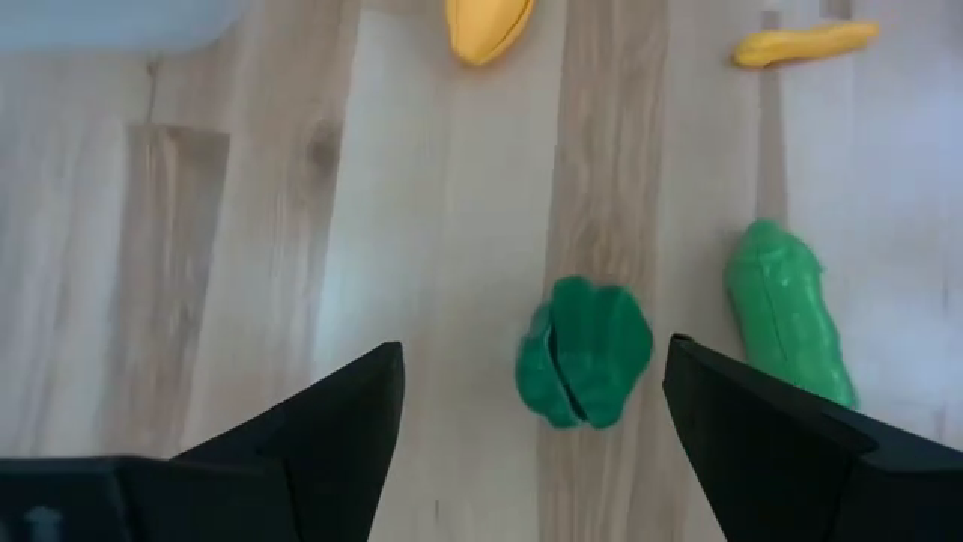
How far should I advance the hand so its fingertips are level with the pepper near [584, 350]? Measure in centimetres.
about 3.7 centimetres
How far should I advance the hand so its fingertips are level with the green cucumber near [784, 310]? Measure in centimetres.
about 6.8 centimetres
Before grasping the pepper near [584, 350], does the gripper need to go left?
no
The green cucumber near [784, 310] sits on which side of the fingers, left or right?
right
